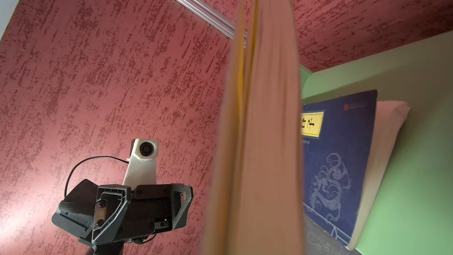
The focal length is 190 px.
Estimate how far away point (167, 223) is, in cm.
29.5
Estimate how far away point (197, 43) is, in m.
0.629
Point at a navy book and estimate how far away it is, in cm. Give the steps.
Location: (339, 120)
Opposite edges: (323, 228), (340, 97)
Apparent size = √((340 - 323)² + (228 - 97)²) = 132 px
Actual size ≈ 13.0 cm
Depth = focal length · actual size / apparent size = 190 · 13.0 / 132 = 18.7 cm
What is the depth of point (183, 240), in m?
0.690
